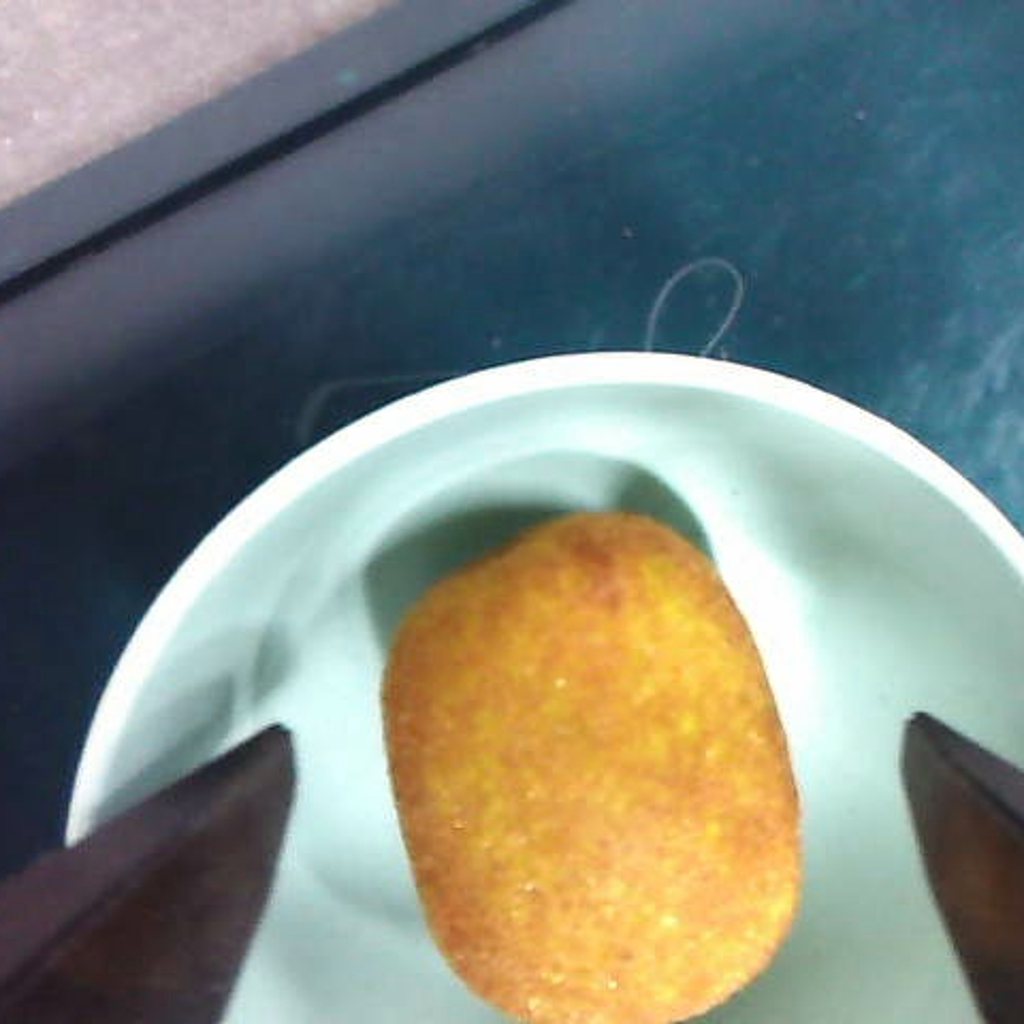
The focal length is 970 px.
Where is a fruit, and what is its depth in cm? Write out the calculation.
Position in the image: (592, 764)
Endpoints: (399, 816), (784, 732)
Apparent size = sqrt((784 - 399)^2 + (816 - 732)^2) = 394 px
True size: about 5.3 cm
Distance from the camera = focal length * true size / apparent size = 970 * 5.3 / 394 = 13.0 cm
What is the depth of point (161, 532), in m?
0.159
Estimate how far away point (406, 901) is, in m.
0.156
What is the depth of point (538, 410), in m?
0.123
